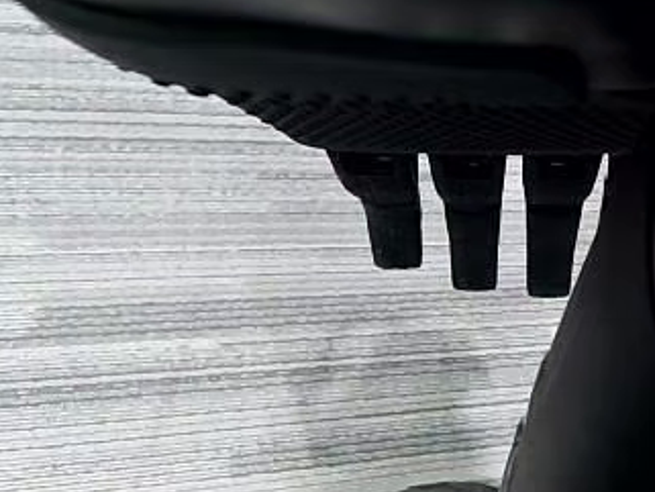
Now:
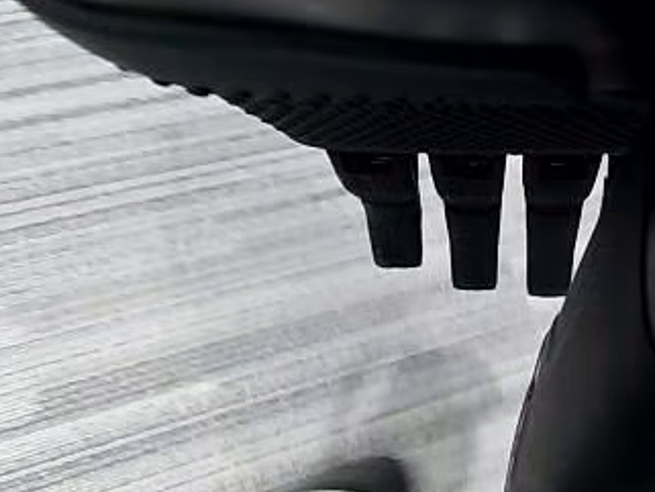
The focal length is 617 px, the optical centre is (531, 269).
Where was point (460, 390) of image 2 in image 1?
[459, 407]
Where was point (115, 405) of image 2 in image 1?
[110, 339]
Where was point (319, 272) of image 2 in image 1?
[347, 253]
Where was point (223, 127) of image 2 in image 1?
hidden
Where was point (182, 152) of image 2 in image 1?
hidden
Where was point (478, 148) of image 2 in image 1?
on the gripper
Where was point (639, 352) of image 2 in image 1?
on the gripper
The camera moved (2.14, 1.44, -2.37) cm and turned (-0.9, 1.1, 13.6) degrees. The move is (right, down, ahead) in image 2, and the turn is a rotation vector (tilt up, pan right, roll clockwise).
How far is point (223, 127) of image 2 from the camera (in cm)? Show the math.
In image 1: hidden, so can't triangulate
Depth by eye: about 56.8 cm
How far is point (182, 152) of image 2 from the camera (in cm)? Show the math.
In image 1: hidden, so can't triangulate
Depth by eye: about 55.6 cm
